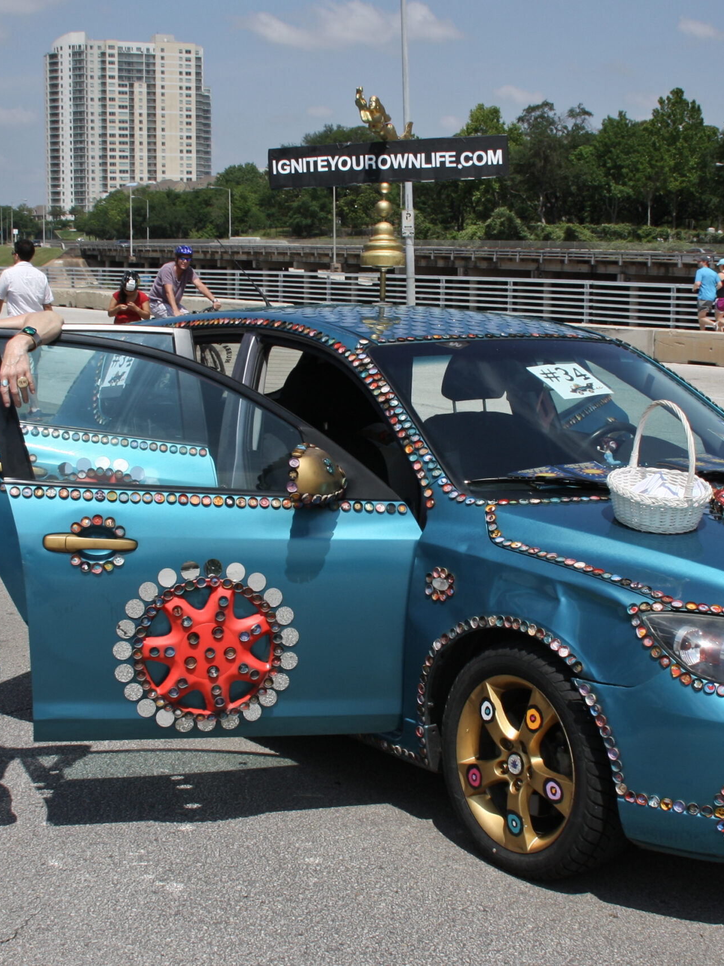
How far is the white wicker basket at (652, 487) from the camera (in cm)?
333.4
